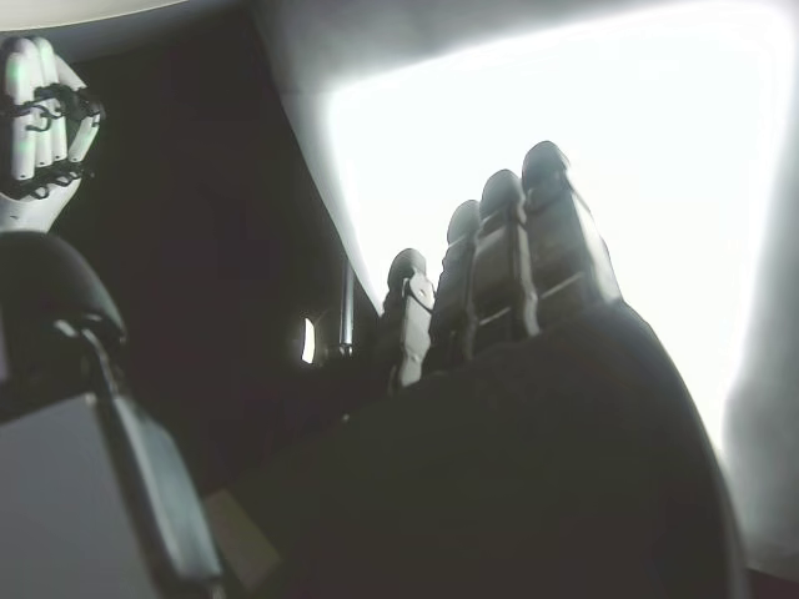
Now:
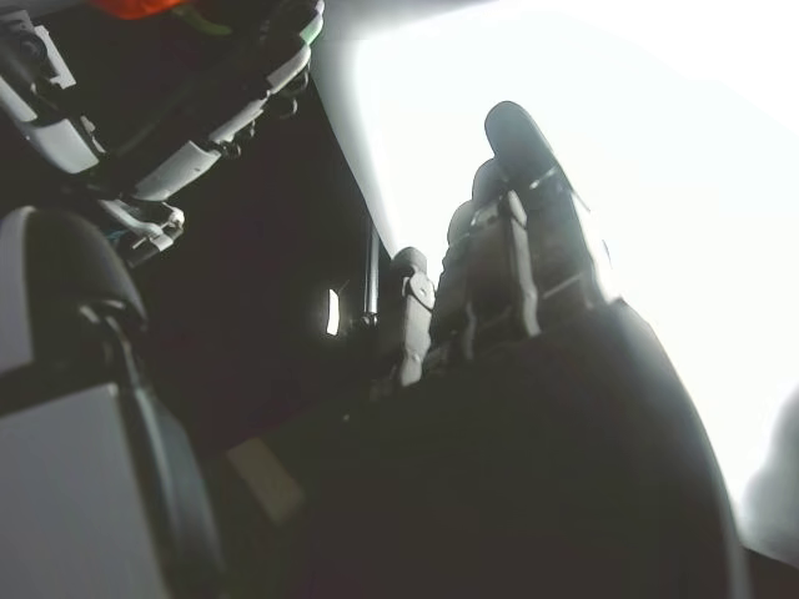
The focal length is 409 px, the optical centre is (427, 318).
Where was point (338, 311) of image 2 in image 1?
[314, 340]
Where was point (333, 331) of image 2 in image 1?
[310, 360]
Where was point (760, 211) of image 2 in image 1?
[681, 220]
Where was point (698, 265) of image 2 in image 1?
[636, 273]
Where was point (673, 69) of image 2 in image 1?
[596, 105]
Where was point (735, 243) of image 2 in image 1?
[665, 251]
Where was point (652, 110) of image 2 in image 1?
[583, 140]
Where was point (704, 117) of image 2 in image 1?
[626, 144]
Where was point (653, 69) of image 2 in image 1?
[581, 106]
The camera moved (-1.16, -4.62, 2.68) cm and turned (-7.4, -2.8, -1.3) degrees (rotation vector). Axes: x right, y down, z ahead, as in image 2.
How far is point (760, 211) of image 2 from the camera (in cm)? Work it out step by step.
Same point in image 1: (681, 220)
Lens distortion: small
Corrected for the turn = (681, 220) rotated by (7.4, 2.8, 1.3) degrees = (724, 164)
Shift in y = 164 − 211 = -47 px
Pixels from centre = 164 − 318 = -154 px
Depth = (focal length × move down − pixels from centre × move ahead) ÷ shift = (409 × (-4.62) − (-154) × 2.68) ÷ (-47) = (-1889.58 − (-412.72)) ÷ (-47) = -1476.86 ÷ (-47) = 31.4 cm
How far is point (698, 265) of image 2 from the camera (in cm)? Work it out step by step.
Same point in image 1: (636, 273)
Lens distortion: small
Corrected for the turn = (636, 273) rotated by (7.4, 2.8, 1.3) degrees = (669, 222)
Shift in y = 222 − 265 = -43 px
Pixels from centre = 222 − 318 = -96 px
Depth = (focal length × move down − pixels from centre × move ahead) ÷ shift = (409 × (-4.62) − (-96) × 2.68) ÷ (-43) = (-1889.58 − (-257.28)) ÷ (-43) = -1632.3 ÷ (-43) = 38.0 cm
